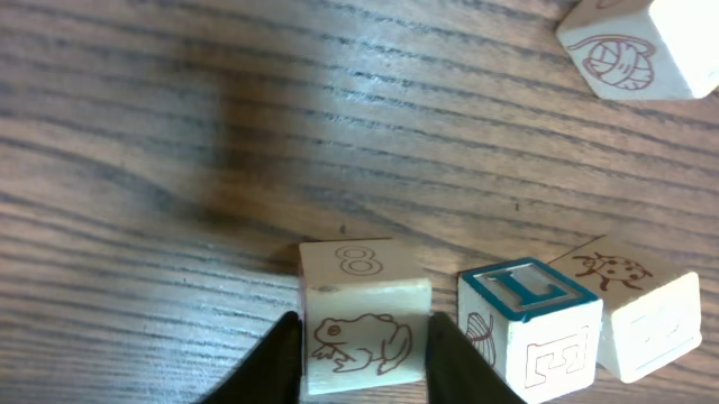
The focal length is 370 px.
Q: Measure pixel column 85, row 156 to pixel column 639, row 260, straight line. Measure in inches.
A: 6.5 in
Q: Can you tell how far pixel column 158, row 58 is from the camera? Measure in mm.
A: 89 mm
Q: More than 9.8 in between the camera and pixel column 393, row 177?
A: nope
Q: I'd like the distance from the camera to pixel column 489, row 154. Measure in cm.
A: 11.5 cm
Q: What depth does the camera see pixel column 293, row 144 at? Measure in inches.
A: 4.0 in
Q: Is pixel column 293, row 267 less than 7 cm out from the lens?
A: nope
